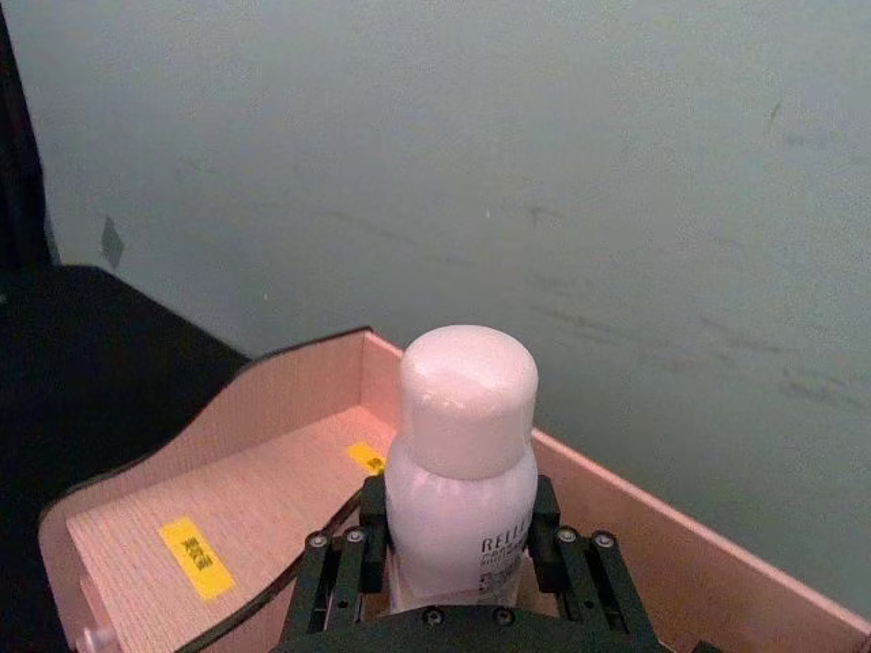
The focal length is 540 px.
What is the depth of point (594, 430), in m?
0.340
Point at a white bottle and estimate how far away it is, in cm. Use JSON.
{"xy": [460, 475], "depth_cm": 12.6}
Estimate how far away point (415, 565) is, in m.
0.140
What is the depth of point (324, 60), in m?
0.396
